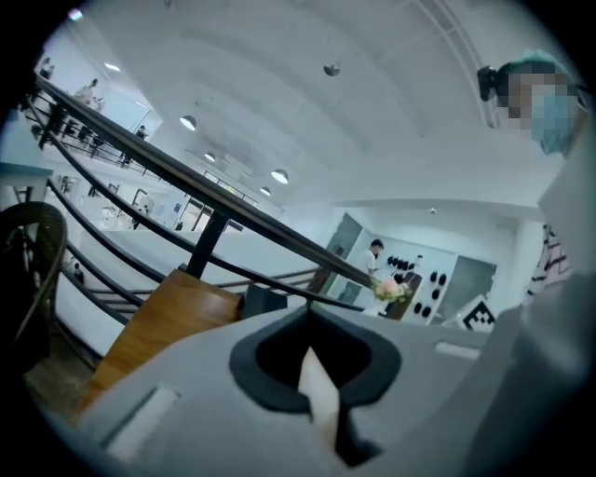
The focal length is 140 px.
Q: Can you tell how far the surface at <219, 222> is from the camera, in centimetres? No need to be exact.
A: 51 centimetres
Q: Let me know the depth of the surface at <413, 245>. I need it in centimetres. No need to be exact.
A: 354 centimetres
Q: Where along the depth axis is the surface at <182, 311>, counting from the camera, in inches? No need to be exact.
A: 10 inches
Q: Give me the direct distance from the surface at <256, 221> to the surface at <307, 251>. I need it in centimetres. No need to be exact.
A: 29 centimetres
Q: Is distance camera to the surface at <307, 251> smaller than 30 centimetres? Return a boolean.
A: false
